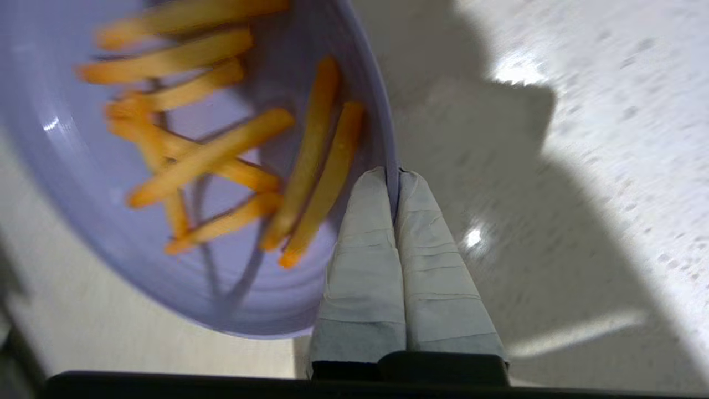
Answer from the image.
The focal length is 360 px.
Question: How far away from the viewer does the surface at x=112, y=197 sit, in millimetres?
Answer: 197 millimetres

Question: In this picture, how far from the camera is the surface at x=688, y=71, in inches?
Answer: 4.7 inches

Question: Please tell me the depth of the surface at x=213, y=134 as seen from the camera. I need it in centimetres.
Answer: 17.5 centimetres

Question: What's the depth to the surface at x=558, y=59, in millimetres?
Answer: 126 millimetres

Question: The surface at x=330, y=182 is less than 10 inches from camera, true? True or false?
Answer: true

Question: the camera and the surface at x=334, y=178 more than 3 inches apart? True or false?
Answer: true

